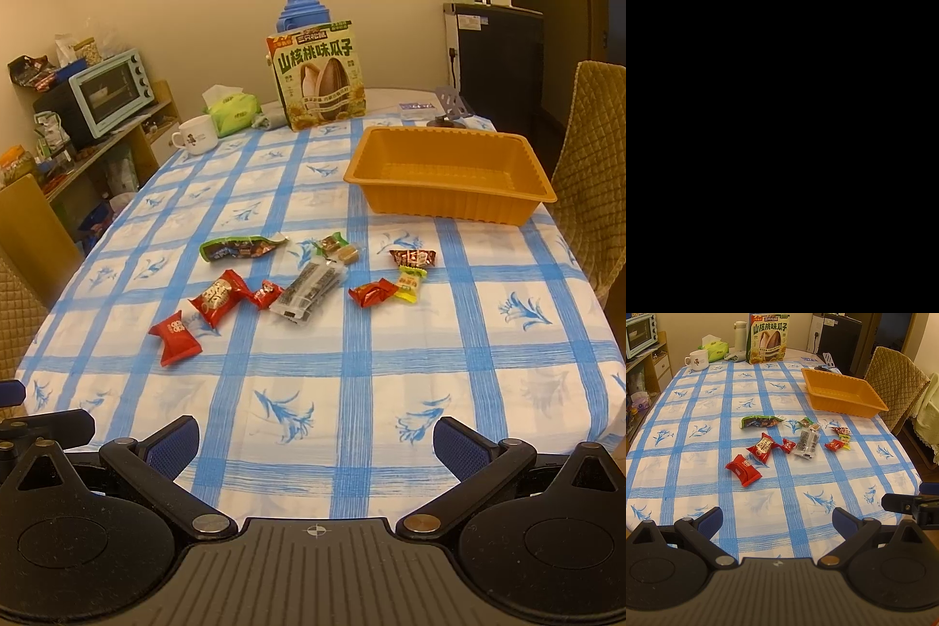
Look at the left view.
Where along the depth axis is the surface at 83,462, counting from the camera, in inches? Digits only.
2.9
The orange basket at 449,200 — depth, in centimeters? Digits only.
42.4
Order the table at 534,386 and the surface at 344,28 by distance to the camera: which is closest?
table at 534,386
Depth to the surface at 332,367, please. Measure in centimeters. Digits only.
33.6
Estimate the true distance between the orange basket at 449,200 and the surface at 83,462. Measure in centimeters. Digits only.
46.0
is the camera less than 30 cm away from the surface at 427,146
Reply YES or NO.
NO
